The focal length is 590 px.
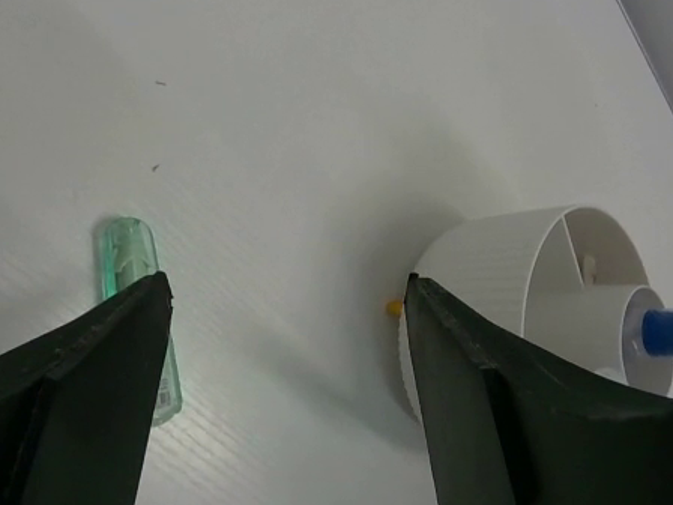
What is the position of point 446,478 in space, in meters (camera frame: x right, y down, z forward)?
(0.021, 0.042, 0.114)

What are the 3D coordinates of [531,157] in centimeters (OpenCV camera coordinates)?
(15.1, -7.4, 45.9)

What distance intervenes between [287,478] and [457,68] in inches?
11.27

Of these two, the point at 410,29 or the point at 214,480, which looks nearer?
the point at 214,480

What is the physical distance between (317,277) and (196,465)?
10.9 centimetres

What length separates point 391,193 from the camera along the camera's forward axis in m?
0.354

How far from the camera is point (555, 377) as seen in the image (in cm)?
8.4

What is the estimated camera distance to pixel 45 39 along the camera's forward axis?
22.8cm

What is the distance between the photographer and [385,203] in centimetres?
34.9

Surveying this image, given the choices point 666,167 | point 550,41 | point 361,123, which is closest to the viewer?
point 361,123

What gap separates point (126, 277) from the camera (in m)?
0.241

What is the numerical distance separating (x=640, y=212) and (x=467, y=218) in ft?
0.896

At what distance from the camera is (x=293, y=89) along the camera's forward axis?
31.0 centimetres

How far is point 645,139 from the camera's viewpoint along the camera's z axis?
0.602 meters

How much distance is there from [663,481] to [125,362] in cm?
9.5

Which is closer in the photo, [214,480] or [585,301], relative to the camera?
[214,480]

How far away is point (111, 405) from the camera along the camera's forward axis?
0.109 metres

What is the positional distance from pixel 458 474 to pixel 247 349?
7.38 inches

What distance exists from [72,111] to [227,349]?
0.124 m

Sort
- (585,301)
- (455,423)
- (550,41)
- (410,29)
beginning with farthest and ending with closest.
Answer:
(550,41) > (410,29) > (585,301) > (455,423)

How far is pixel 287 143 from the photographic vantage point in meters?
0.305

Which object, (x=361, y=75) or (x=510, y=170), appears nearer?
(x=361, y=75)

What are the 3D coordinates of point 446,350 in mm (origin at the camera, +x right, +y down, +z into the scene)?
(20, 18, 109)
